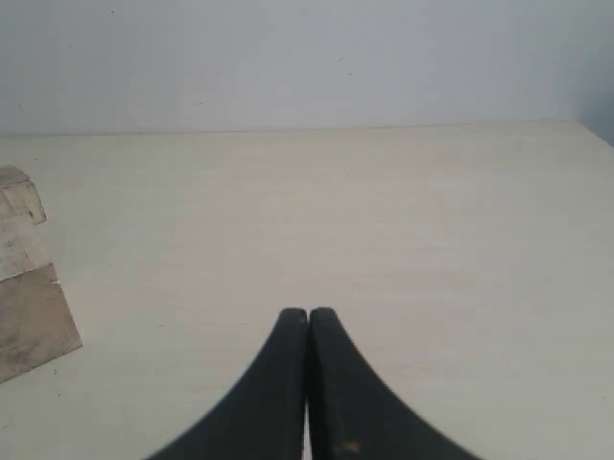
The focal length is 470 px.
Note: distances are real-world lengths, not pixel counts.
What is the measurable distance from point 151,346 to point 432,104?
48.5cm

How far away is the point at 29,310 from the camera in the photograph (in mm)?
308

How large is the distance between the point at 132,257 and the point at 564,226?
1.334 ft

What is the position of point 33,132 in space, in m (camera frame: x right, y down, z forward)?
(-0.376, -0.109, 0.660)

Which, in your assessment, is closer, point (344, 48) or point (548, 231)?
point (548, 231)

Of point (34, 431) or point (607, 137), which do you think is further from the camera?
point (607, 137)

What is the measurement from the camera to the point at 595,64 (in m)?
0.62

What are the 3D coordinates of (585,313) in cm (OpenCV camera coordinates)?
(21.3, 7.8, 36.3)

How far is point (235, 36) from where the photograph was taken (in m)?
0.58

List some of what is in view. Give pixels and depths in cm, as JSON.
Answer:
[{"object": "largest cube", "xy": [24, 288], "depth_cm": 30.1}]

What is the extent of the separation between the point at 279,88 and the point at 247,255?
285 mm

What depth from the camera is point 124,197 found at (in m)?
0.51

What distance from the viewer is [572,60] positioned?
61.9 centimetres

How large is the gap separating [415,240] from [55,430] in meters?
0.32

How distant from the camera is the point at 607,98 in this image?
2.150ft

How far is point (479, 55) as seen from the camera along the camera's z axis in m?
0.61

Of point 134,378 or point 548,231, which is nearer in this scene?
point 134,378

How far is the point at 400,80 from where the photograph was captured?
24.67 inches
